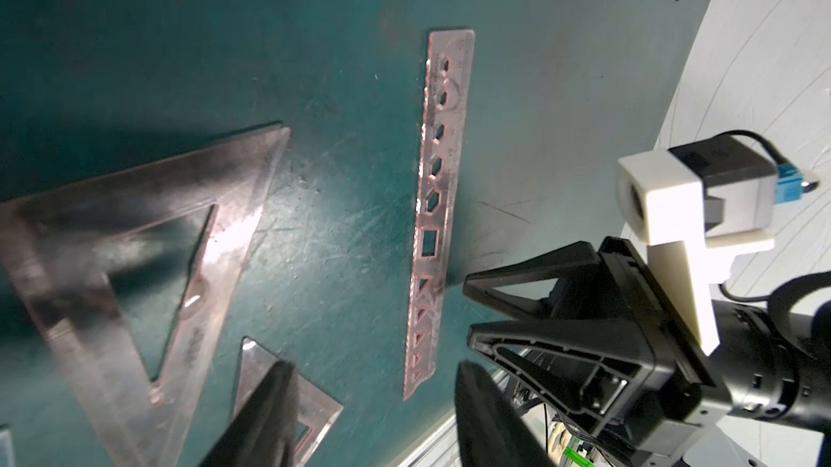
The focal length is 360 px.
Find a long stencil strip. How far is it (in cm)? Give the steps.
Location: (438, 215)
Opposite edges: (419, 386), (452, 29)
Span in the image = sqrt((452 - 419)^2 + (386 - 29)^2) = 359 px
Real span: about 20.5 cm
Depth = focal length * real span / span in the image = 360 * 20.5 / 359 = 20.6 cm
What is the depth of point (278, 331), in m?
0.14
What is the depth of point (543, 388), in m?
0.20
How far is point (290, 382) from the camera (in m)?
0.09
